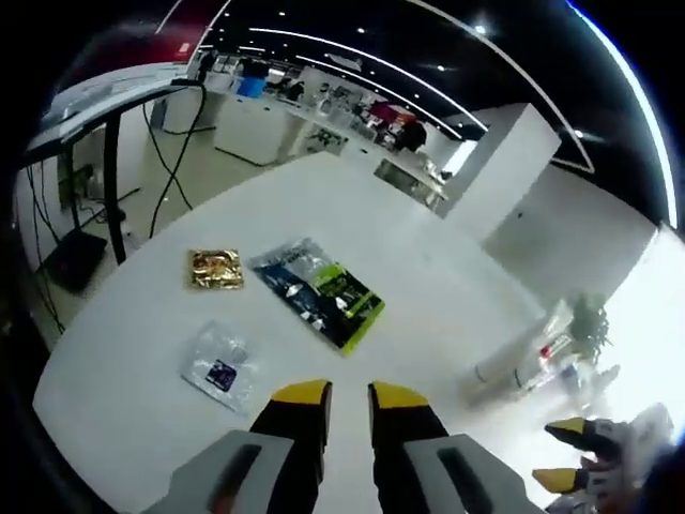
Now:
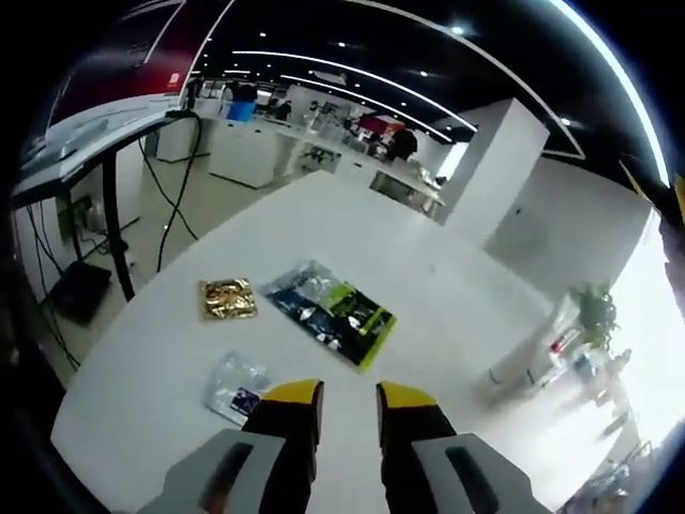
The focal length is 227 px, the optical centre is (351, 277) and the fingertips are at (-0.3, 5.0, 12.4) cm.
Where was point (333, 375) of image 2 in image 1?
[316, 357]
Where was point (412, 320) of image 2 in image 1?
[401, 307]
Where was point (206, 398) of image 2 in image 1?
[182, 369]
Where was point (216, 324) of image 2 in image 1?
[201, 294]
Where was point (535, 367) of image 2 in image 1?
[523, 370]
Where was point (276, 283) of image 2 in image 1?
[266, 257]
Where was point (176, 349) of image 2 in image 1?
[158, 317]
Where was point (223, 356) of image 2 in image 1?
[203, 326]
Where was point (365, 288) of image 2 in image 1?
[355, 271]
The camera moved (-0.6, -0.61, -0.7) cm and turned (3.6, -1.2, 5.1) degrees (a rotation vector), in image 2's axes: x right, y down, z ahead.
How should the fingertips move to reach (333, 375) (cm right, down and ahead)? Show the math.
Match in image 1: (316, 357)
Lens distortion: small
Without the rotation = (316, 357) rotated by (-3.6, 1.2, -5.1) degrees = (328, 376)
Shift in x = 328 - 333 = -5 px, too small to triangulate
Depth by eye ≈ 21.7 cm
Right of the camera ≈ -1.9 cm
Down from the camera ≈ 10.0 cm
From the fingertips = (right, down, depth) - fingertips = (-1.9, 10.0, 21.7) - (-0.3, 5.0, 12.4) = (-1.6, 5.0, 9.3) cm
If I closed now, would that point be between the fingertips? no
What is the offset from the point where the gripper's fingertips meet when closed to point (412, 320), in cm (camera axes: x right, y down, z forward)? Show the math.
Match in image 1: (401, 307)
Lens distortion: small
Without the rotation = (401, 307) rotated by (-3.6, 1.2, -5.1) degrees = (410, 317)
Shift in y = 317 - 320 = -3 px, too small to triangulate
Depth by eye ≈ 34.2 cm
Right of the camera ≈ 9.6 cm
Down from the camera ≈ 6.8 cm
From the fingertips = (right, down, depth) - fingertips = (9.6, 6.8, 34.2) - (-0.3, 5.0, 12.4) = (9.9, 1.8, 21.8) cm
If I closed now, would that point be between the fingertips? no
